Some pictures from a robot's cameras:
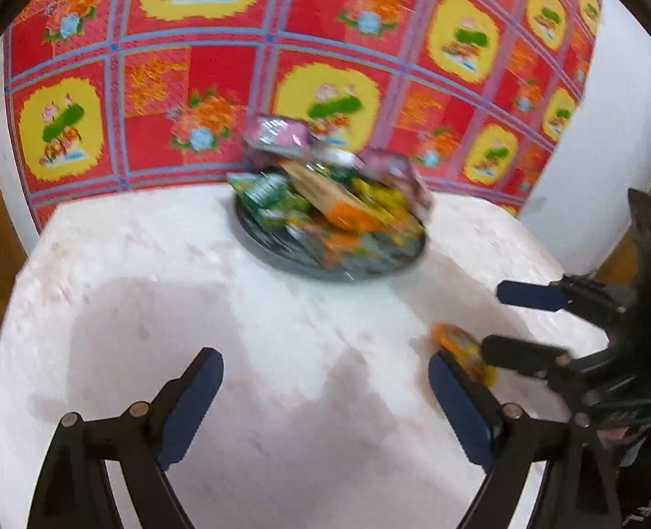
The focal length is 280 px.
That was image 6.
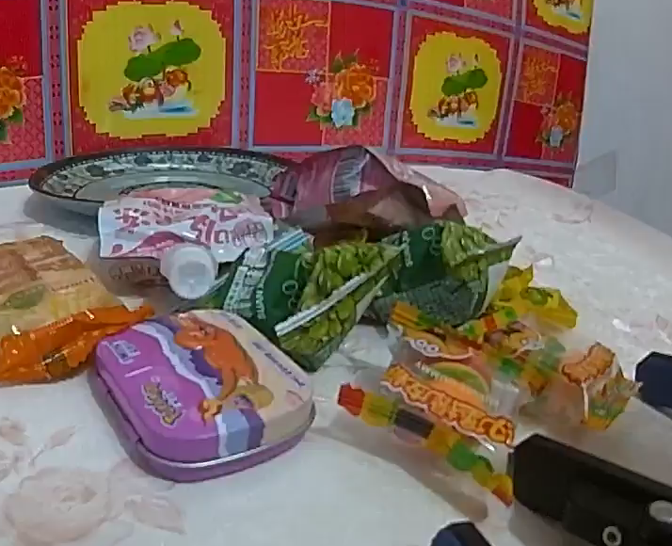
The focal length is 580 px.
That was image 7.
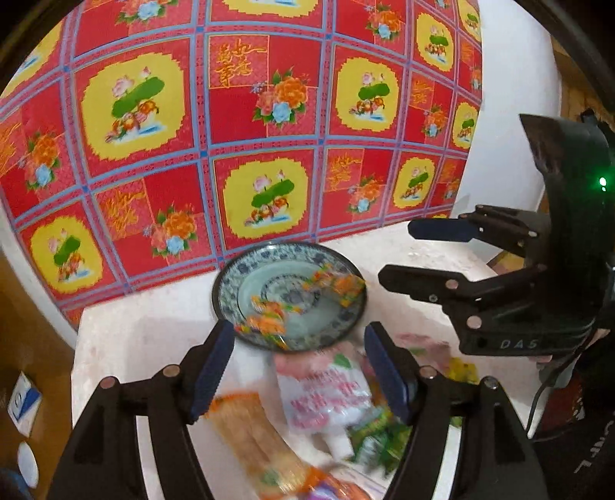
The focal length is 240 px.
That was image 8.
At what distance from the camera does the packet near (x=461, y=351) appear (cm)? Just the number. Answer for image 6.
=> 15.2
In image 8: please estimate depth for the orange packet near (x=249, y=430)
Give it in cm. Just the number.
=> 13.9
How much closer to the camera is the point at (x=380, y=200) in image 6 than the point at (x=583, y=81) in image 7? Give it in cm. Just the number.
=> 40.4
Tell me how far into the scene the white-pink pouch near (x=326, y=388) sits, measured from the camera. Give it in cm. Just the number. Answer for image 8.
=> 16.1
